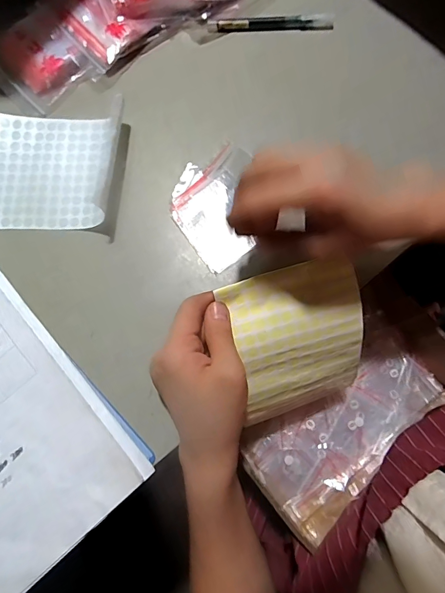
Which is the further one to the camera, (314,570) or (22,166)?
(22,166)

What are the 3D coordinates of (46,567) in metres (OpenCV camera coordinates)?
(-0.140, 0.216, 0.301)

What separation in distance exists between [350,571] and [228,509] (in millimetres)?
97

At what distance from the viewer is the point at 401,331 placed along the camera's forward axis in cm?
44.6

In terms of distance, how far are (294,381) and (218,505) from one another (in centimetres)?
12.5

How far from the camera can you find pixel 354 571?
24.7 cm

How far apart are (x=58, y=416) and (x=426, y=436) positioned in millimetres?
300

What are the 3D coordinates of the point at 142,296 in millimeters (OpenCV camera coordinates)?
(-77, 0, 367)

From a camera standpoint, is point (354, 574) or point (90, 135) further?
point (90, 135)

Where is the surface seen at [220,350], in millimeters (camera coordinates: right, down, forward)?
(-1, 41, 291)

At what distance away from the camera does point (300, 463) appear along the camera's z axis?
1.382 ft

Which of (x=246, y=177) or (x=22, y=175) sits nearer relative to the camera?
(x=246, y=177)

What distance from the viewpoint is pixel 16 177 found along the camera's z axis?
1.282 ft

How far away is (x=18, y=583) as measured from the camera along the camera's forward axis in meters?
0.300

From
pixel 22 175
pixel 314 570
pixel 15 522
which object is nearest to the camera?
pixel 314 570

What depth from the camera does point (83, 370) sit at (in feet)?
1.123

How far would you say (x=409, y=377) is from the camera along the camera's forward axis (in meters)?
0.448

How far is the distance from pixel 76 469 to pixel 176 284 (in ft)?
0.603

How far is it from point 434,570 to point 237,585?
184 mm

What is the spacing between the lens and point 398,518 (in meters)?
0.237

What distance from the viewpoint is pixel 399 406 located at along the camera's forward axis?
439 millimetres

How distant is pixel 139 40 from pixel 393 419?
0.502 m

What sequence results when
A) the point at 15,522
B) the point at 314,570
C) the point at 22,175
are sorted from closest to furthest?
the point at 314,570 < the point at 15,522 < the point at 22,175
